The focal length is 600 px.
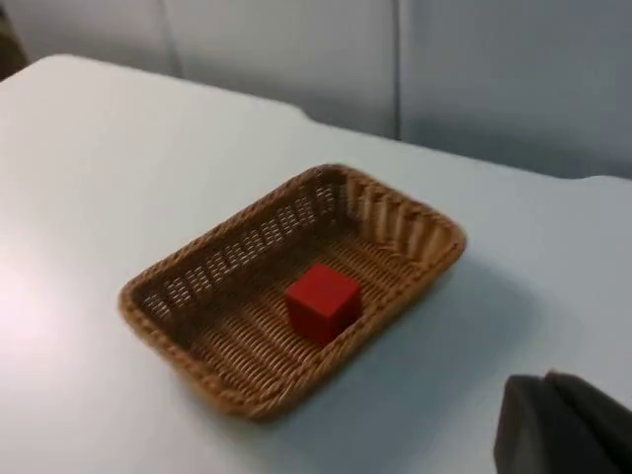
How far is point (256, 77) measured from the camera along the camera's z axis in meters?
0.93

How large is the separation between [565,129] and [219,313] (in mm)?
476

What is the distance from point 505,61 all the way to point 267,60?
35.1 cm

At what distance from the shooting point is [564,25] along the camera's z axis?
66.2cm

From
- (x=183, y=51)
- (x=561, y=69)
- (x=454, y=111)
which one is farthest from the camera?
(x=183, y=51)

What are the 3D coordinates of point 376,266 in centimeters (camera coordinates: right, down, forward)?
(6.4, 1.2, 62.2)

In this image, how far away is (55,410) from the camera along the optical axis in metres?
0.53

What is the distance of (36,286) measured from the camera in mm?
637

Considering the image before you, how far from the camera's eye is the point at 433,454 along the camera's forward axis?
1.559ft

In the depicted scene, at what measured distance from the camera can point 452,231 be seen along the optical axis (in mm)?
567

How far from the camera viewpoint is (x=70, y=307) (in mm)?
613

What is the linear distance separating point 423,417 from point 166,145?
1.690ft

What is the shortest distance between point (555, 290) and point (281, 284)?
10.62 inches

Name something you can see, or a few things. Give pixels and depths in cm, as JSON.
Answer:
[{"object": "cube", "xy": [322, 301], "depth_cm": 51.7}, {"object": "basket", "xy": [228, 247], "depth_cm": 60.1}]

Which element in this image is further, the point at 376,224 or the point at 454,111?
the point at 454,111

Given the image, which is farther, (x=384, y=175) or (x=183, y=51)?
(x=183, y=51)

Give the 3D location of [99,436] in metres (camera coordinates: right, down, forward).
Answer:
(-0.179, 0.152, 0.505)

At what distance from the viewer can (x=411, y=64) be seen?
0.79m
